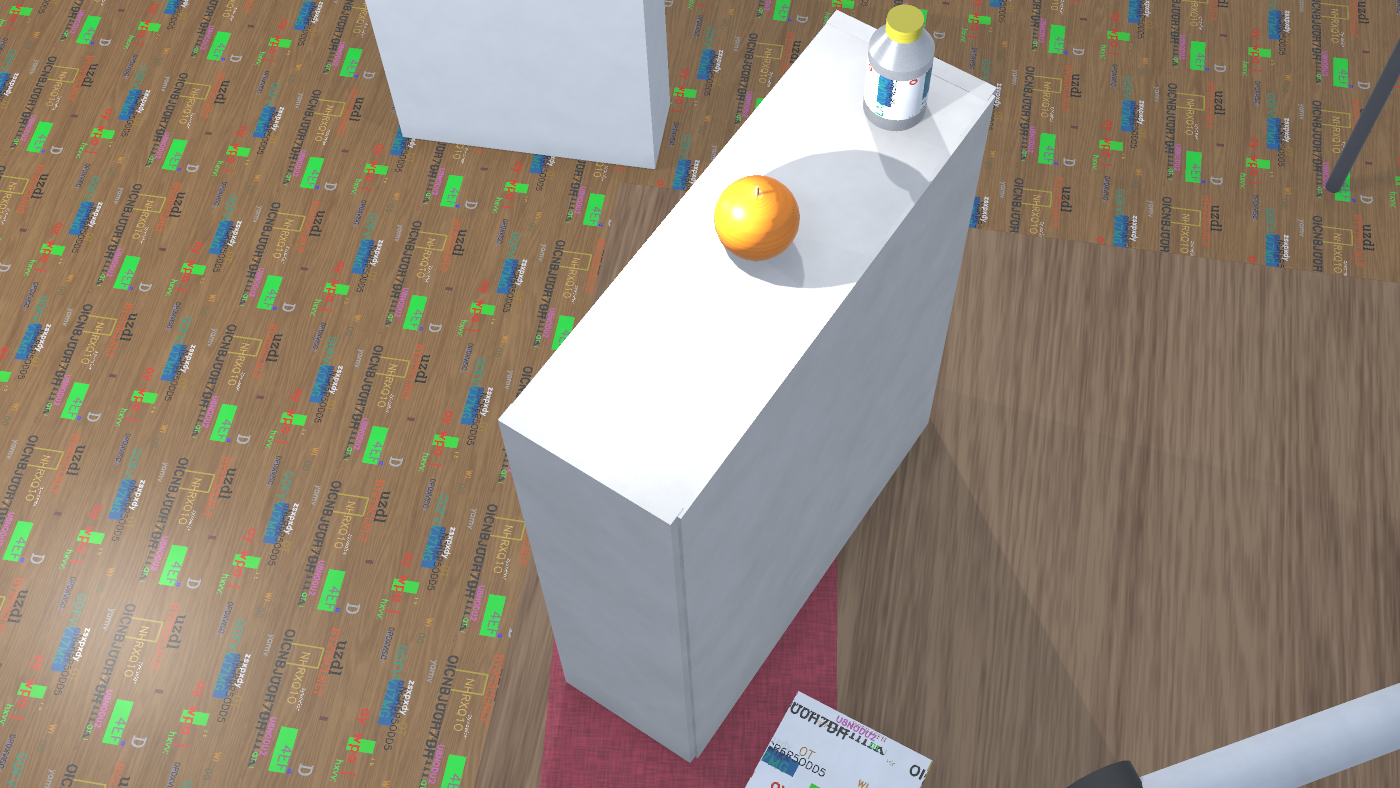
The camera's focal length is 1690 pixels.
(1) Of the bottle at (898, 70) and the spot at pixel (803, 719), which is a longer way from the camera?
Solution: spot at pixel (803, 719)
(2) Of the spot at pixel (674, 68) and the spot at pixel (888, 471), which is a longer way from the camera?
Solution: spot at pixel (674, 68)
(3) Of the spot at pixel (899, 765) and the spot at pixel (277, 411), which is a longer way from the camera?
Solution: spot at pixel (277, 411)
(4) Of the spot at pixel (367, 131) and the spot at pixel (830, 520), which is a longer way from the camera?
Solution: spot at pixel (367, 131)
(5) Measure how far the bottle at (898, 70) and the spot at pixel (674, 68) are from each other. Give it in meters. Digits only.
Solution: 1.94
